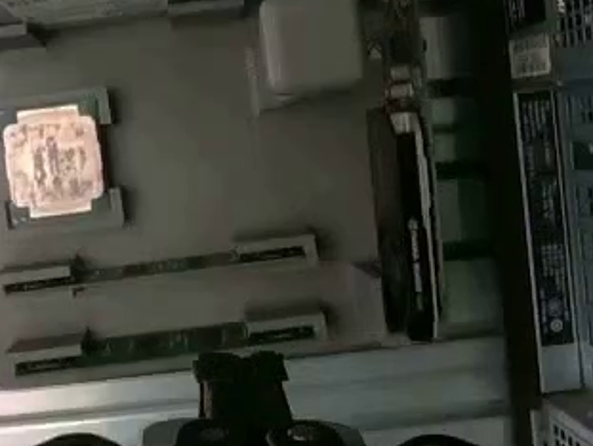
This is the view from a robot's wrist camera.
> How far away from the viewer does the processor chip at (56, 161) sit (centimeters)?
32.8
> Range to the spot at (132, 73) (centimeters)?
34.0
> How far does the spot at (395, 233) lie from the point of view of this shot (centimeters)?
30.7
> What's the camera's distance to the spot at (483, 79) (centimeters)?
36.4
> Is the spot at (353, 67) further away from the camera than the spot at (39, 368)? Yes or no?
no
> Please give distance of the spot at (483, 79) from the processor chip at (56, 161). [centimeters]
20.3
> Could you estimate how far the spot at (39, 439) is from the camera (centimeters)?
36.4
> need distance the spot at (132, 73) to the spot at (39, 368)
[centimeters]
14.1
